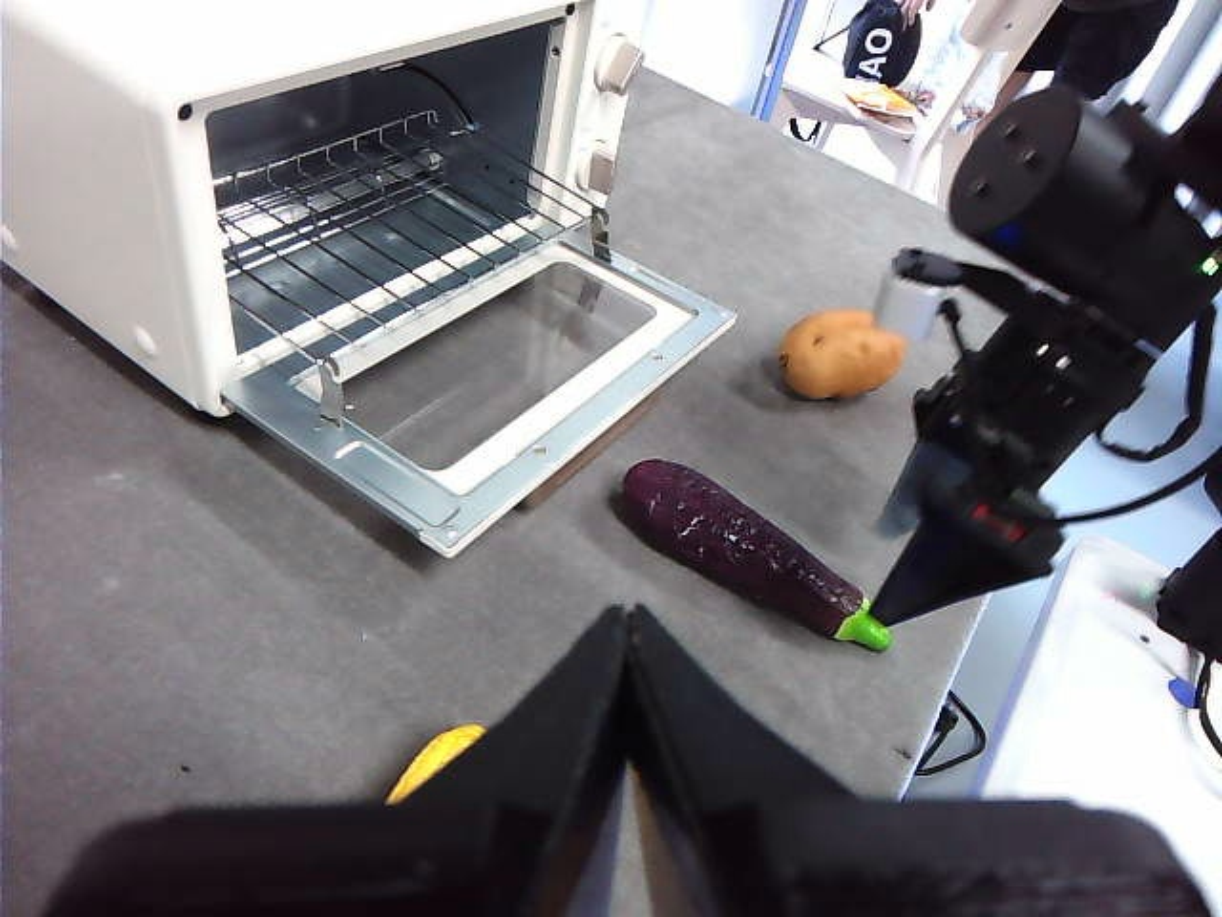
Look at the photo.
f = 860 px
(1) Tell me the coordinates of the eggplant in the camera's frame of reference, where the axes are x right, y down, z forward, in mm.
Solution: [31, 29, 482]
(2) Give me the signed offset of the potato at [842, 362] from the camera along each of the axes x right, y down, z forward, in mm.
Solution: [149, -67, 593]
